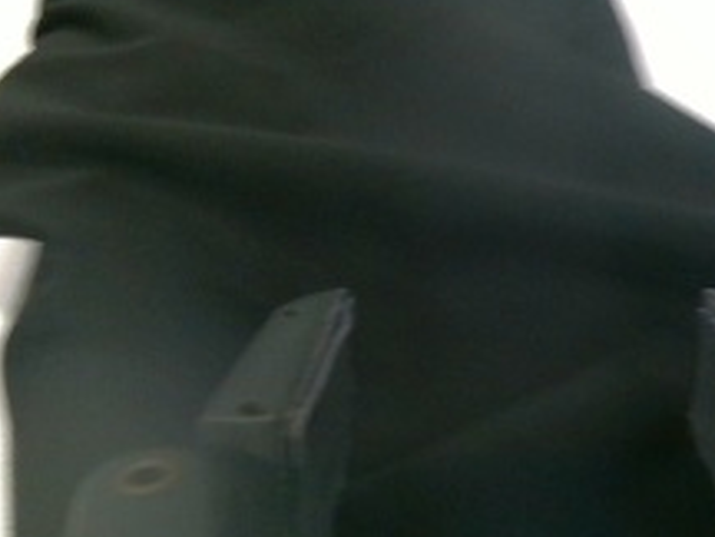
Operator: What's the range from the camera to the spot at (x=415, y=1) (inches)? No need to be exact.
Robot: 8 inches
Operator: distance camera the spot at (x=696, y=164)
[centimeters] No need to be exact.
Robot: 17 centimeters
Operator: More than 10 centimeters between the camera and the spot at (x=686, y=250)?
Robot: yes
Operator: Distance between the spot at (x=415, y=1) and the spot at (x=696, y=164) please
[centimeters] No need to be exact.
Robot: 9 centimeters
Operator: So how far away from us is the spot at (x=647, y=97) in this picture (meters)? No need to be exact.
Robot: 0.18 meters
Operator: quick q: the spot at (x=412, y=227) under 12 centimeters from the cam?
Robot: no
